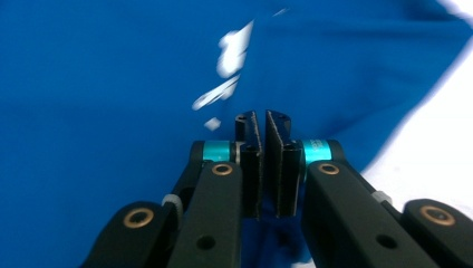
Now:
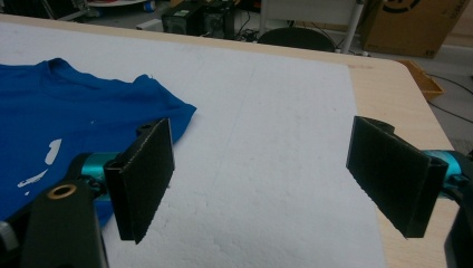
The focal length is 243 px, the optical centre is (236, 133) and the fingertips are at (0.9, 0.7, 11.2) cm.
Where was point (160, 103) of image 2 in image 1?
[398, 4]
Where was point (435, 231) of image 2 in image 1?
out of view
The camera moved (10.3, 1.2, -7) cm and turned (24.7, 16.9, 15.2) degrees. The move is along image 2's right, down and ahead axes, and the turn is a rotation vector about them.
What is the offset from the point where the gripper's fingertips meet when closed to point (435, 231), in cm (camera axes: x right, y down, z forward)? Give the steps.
Same point in image 1: out of view, so can't triangulate
Depth by eye ≈ 17.3 cm
Right of the camera = (x - centre x) · depth / focal length = (435 - 236) · 17.3 / 243 = 14.2 cm
Down from the camera = (y - centre y) · depth / focal length = (231 - 133) · 17.3 / 243 = 7.0 cm
From the fingertips = (right, down, depth) - fingertips = (14.2, 7.0, 17.3) - (0.9, 0.7, 11.2) = (13.3, 6.3, 6.1) cm
If I closed now, would that point be between the fingertips? no
